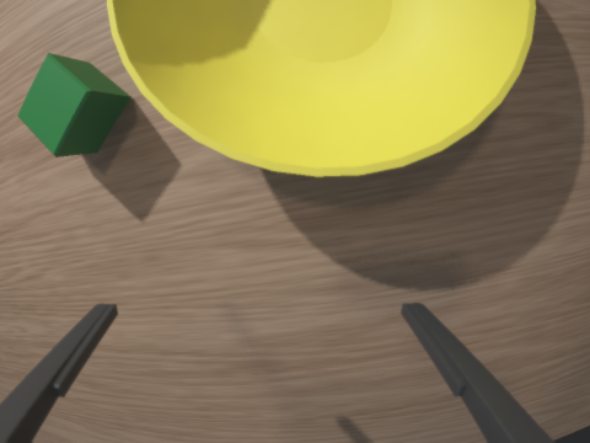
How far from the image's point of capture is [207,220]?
0.618ft

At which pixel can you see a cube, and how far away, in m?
(71,106), 0.139 m

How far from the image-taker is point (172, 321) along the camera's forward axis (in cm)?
20.6

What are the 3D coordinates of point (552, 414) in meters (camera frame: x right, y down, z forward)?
(0.209, 0.149, 0.197)

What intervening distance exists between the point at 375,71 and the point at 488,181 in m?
0.082

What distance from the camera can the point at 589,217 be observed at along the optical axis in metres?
0.165

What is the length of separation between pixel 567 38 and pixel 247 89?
0.189 m

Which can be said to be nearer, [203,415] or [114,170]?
[114,170]

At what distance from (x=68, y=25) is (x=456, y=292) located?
29.0cm

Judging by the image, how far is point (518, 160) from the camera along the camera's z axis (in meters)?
0.164

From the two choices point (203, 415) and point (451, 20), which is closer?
point (451, 20)

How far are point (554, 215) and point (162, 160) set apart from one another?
22.9cm

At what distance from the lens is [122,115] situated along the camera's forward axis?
0.179 meters

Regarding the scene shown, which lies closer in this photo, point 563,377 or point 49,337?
point 563,377

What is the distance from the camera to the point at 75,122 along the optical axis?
14.4cm

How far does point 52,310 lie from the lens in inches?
8.59

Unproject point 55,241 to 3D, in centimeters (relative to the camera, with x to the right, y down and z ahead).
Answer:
(-16.5, 1.4, 20.3)

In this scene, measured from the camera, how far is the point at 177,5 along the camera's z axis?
0.139 metres
